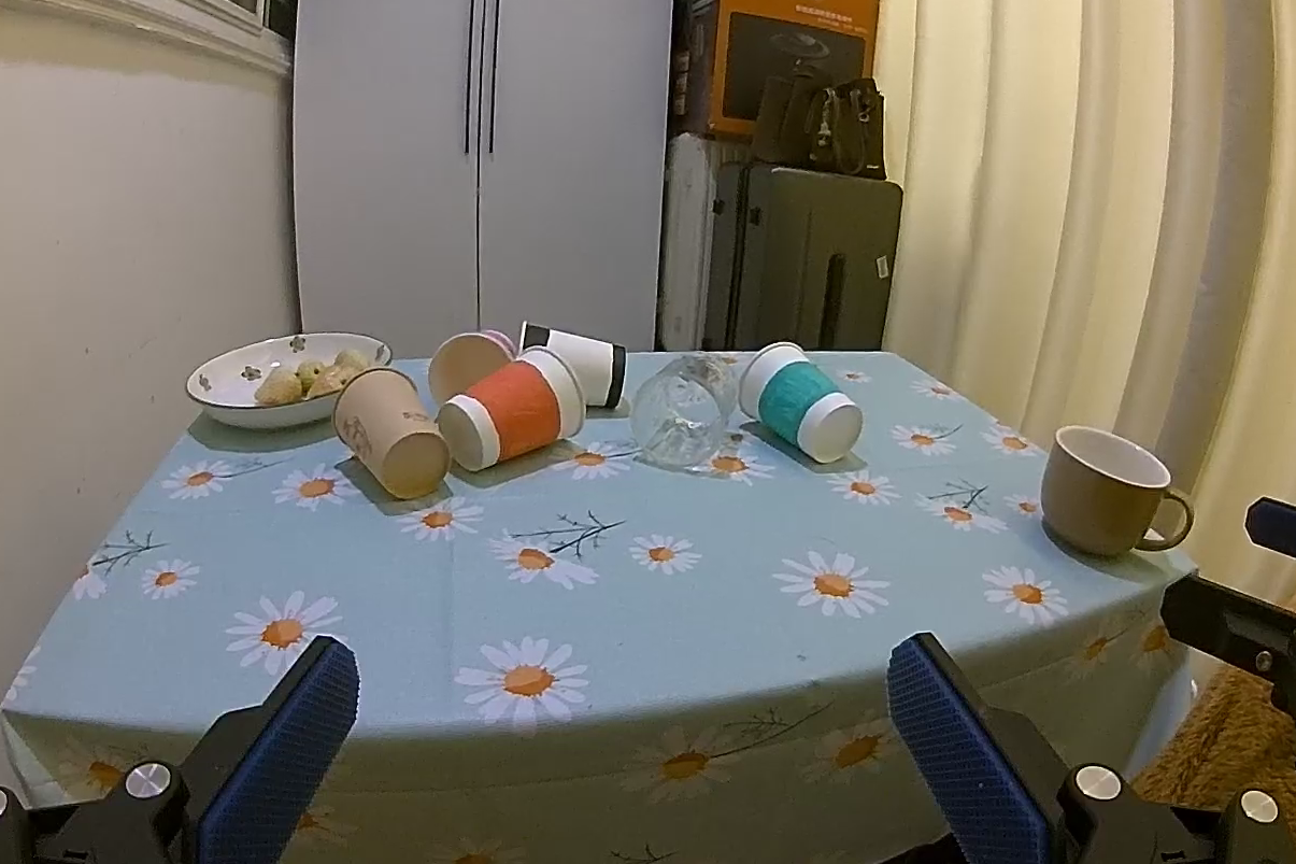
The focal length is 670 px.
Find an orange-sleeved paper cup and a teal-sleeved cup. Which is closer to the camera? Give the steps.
Orange-sleeved paper cup: at (525, 406), depth ≈ 47.1 cm
Teal-sleeved cup: at (787, 392), depth ≈ 51.9 cm
Compare the depths: 47.1 < 51.9
Closer: orange-sleeved paper cup
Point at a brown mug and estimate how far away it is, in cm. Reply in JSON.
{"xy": [1105, 489], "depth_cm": 37.0}
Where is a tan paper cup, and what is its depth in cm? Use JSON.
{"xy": [382, 421], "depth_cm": 42.5}
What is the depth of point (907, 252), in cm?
139.4
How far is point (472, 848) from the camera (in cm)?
29.8
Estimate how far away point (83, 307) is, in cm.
64.2
